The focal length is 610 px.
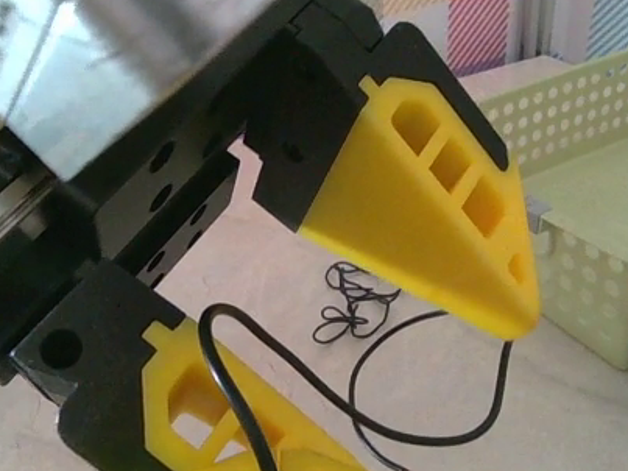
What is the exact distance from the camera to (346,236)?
153mm

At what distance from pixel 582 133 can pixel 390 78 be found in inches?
17.95

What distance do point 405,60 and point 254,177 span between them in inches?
18.37

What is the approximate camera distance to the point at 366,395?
351mm

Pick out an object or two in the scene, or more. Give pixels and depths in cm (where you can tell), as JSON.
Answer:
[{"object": "green basket", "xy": [620, 191], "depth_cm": 49.3}, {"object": "thin black cable", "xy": [250, 423]}]

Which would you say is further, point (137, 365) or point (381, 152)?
point (381, 152)

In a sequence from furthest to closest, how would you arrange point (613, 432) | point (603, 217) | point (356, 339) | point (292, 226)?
1. point (603, 217)
2. point (356, 339)
3. point (613, 432)
4. point (292, 226)

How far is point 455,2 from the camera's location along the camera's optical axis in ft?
2.499

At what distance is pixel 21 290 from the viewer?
0.357 ft

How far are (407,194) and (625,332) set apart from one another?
25.2 cm

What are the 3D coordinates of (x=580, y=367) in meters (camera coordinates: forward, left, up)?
(0.353, -0.150, -0.074)

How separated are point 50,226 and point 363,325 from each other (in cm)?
30.9

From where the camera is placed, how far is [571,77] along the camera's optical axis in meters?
0.499

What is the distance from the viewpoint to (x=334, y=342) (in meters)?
0.390

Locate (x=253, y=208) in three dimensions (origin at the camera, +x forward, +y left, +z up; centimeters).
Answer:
(54.0, 5.4, 2.4)

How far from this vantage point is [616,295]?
12.63 inches

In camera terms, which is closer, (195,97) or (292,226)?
(195,97)

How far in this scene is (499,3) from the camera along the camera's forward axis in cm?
78.6
